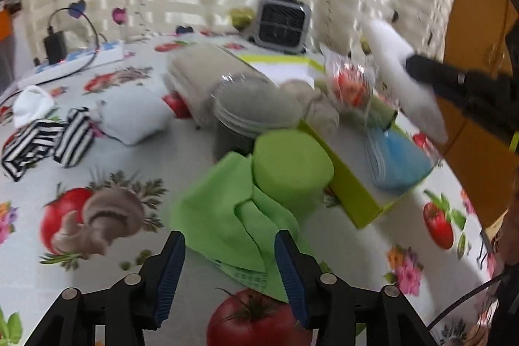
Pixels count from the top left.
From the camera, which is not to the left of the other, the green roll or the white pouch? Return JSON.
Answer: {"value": "the green roll"}
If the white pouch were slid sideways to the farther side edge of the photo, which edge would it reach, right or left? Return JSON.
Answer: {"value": "right"}
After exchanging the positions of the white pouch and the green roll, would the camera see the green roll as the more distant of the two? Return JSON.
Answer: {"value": "yes"}
